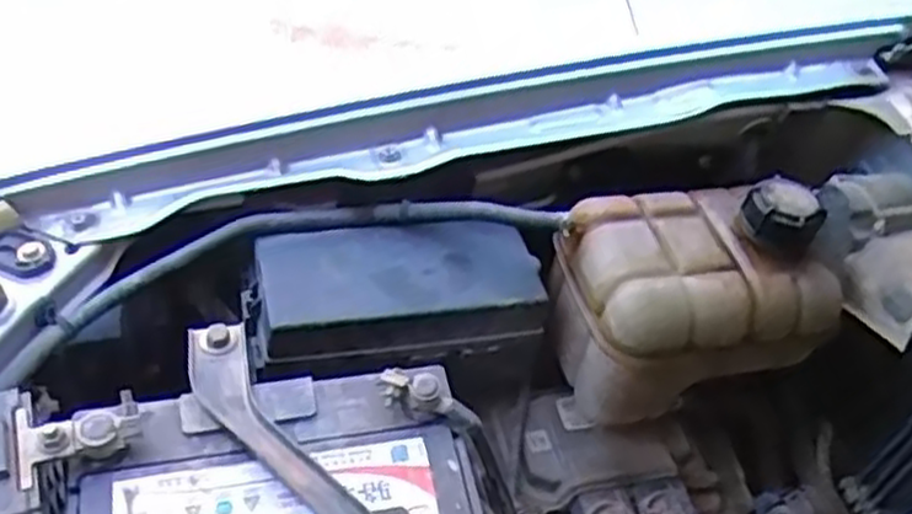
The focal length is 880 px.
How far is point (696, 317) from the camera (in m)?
0.618
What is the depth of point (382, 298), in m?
0.622
